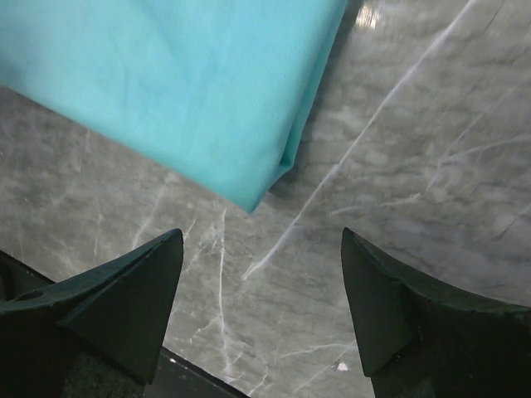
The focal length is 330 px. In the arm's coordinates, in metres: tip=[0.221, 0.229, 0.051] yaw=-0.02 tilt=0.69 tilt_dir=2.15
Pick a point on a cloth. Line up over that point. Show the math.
Cloth: at (203, 84)
Spot straight below the gripper: (292, 211)
Offset right in the picture ≈ -0.036 m
Offset up in the picture ≈ 0.067 m
Picture right, in the arm's axes = (cos(yaw), sin(yaw)) = (cos(-0.02), sin(-0.02)) = (1.000, -0.020)
Picture up, in the arm's axes = (-sin(yaw), cos(yaw)) = (0.020, 1.000)
Move = offset right · picture right + offset up · picture up = -0.036 · (1.000, -0.020) + 0.067 · (0.020, 1.000) = (-0.035, 0.068) m
Goal = tip + move = (0.221, 0.229) + (-0.035, 0.068) = (0.186, 0.297) m
Distance to move = √((-0.035)² + 0.068²) = 0.076 m
Already lined up (within 0.02 m)? 0.076 ≥ 0.02, so no
